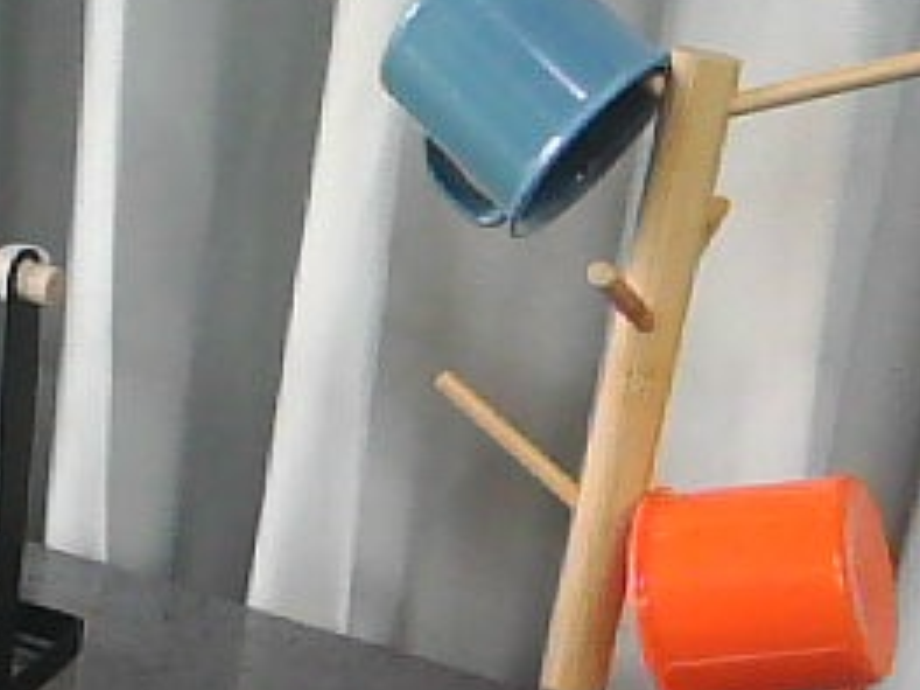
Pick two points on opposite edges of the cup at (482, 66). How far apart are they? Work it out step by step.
Real size ≈ 7.9 cm
Endpoints: (410, 8), (606, 166)
Size in pixels = √((606 − 410)² + (166 − 8)²) = 252 px
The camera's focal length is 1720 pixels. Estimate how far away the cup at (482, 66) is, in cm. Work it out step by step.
Distance = focal length × real size ÷ size in pixels = 1720 × 7.9 ÷ 252 = 53.9 cm
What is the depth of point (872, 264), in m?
0.647
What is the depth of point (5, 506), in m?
0.615
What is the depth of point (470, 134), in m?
0.530
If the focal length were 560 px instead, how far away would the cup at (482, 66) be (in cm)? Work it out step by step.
Distance = focal length × real size ÷ size in pixels = 560 × 7.9 ÷ 252 = 17.6 cm
